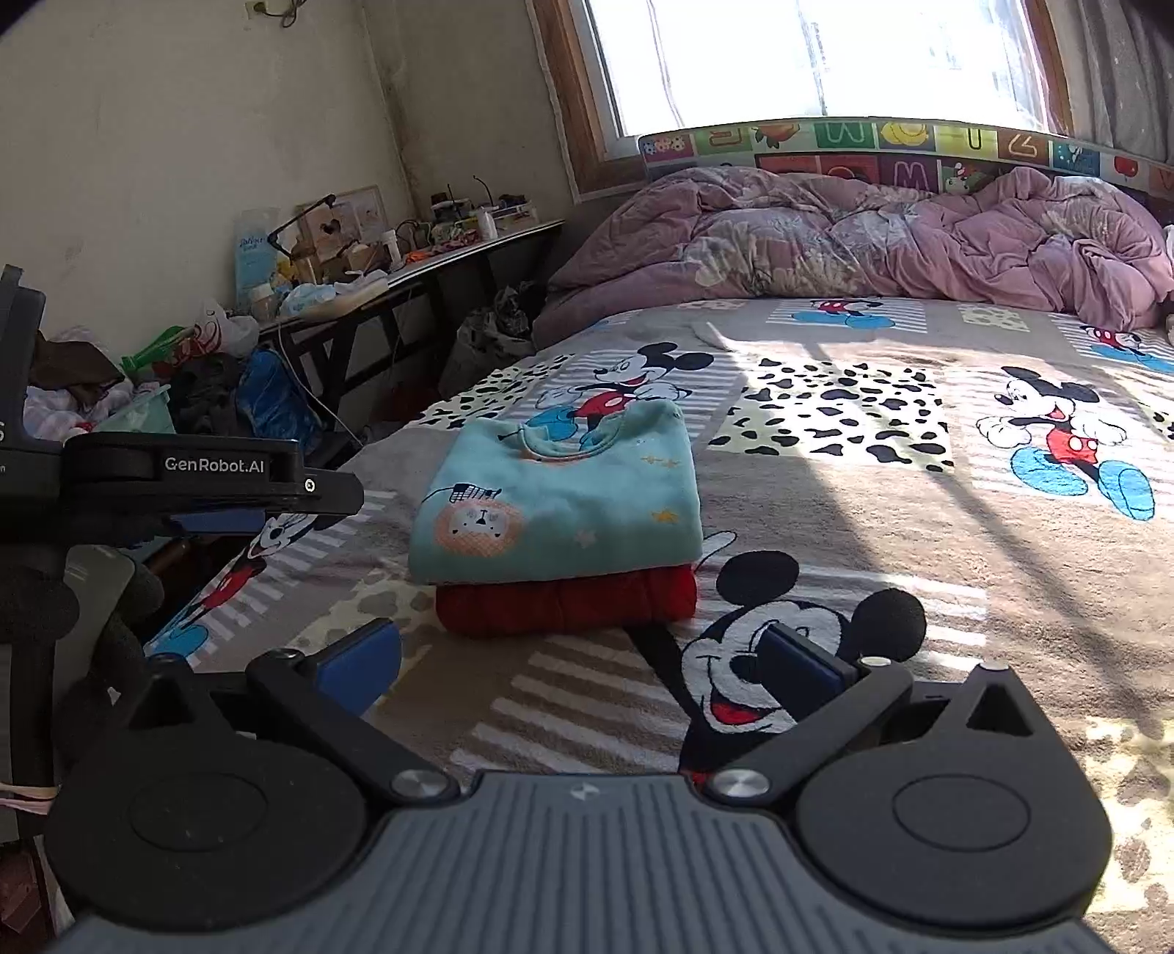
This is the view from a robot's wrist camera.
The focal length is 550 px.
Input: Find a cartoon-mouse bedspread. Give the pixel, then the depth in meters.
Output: [880, 528], 0.401 m
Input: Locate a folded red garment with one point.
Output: [565, 602]
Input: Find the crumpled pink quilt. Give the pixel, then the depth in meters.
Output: [880, 235], 0.977 m
